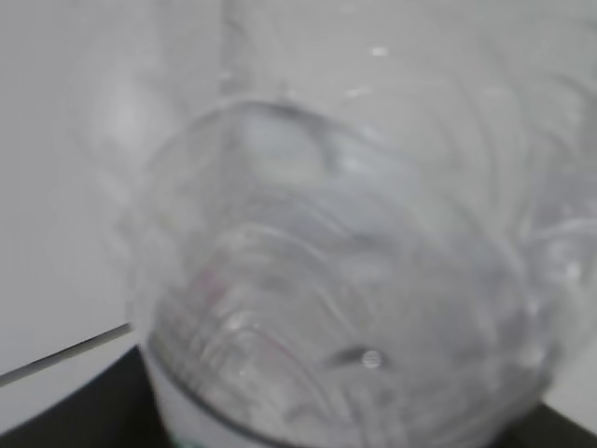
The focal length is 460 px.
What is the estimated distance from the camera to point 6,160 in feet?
0.983

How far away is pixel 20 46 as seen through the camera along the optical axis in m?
0.306

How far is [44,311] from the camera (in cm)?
30.5

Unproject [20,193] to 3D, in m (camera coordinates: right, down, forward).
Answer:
(-0.181, -0.010, 0.302)

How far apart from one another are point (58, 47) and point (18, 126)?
61mm

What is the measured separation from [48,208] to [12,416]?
0.135m

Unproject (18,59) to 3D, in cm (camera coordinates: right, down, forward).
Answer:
(-18.4, -9.8, 30.5)

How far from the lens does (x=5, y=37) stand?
301 mm

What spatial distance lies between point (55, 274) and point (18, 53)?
5.82 inches

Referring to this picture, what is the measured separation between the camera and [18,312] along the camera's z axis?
0.299 metres

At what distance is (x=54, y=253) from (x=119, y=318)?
2.48 inches

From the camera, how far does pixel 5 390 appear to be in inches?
11.66

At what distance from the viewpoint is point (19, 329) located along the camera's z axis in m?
0.299

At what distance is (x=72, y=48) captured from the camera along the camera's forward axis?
1.041 ft

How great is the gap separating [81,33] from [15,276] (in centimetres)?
17.0

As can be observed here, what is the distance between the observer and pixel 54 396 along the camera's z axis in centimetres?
30.8

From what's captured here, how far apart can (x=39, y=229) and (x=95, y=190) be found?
0.042 m

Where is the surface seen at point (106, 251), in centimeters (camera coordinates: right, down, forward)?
(-13.3, 3.0, 32.1)
